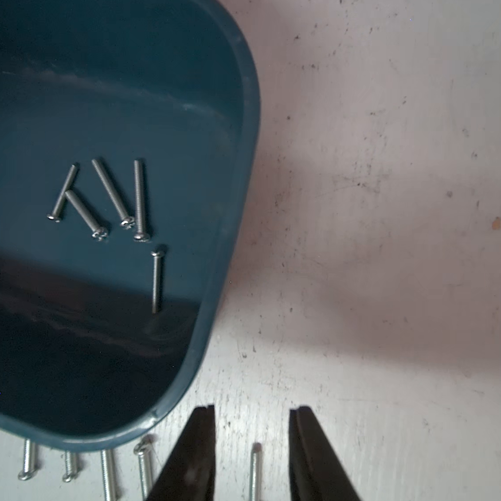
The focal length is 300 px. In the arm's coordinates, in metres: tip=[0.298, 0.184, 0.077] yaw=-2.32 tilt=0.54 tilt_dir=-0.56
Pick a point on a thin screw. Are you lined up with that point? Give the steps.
Thin screw: at (99, 232)
Where the gripper would land: (278, 363)
Offset right in the image ≈ -0.102 m
Offset up in the image ≈ 0.067 m
Image right, in the arm's axes = (cos(yaw), sin(yaw)) = (cos(-2.32), sin(-2.32)) = (-0.681, -0.732)
Image up, in the arm's axes = (-sin(yaw), cos(yaw)) = (0.732, -0.681)
Move = offset right × image right + offset up × image up = -0.102 × (-0.681, -0.732) + 0.067 × (0.732, -0.681) = (0.119, 0.029) m
Target = tip + move = (0.298, 0.184) + (0.119, 0.029) = (0.417, 0.213) m
Distance to move = √(0.119² + 0.029²) = 0.122 m
Lined up (within 0.02 m)? 0.122 ≥ 0.02, so no
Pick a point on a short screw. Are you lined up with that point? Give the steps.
Short screw: at (55, 217)
Where the gripper would land: (278, 363)
Offset right in the image ≈ -0.132 m
Offset up in the image ≈ 0.077 m
Image right, in the arm's axes = (cos(yaw), sin(yaw)) = (cos(-2.32), sin(-2.32)) = (-0.681, -0.732)
Image up, in the arm's axes = (-sin(yaw), cos(yaw)) = (0.732, -0.681)
Move = offset right × image right + offset up × image up = -0.132 × (-0.681, -0.732) + 0.077 × (0.732, -0.681) = (0.146, 0.044) m
Target = tip + move = (0.298, 0.184) + (0.146, 0.044) = (0.444, 0.228) m
Distance to move = √(0.146² + 0.044²) = 0.152 m
Lined up (within 0.02 m)? 0.152 ≥ 0.02, so no
